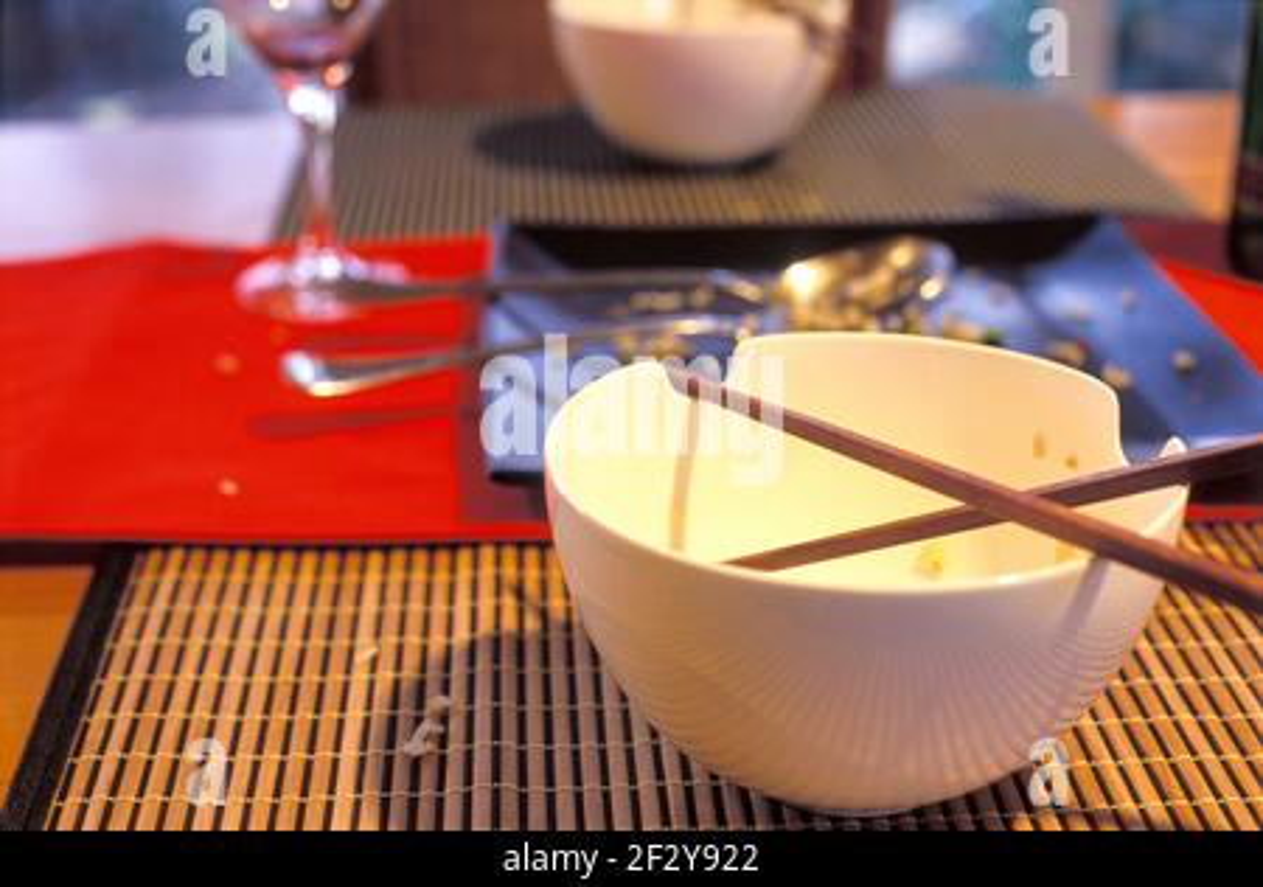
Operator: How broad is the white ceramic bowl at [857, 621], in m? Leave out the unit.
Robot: 0.145
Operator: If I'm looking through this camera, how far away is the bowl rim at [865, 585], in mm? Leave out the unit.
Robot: 575
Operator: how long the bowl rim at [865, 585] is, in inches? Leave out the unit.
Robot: 5.7
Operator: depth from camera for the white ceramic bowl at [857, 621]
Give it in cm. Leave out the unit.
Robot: 57.6
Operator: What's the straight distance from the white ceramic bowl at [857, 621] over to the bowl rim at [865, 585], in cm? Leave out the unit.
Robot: 0.9
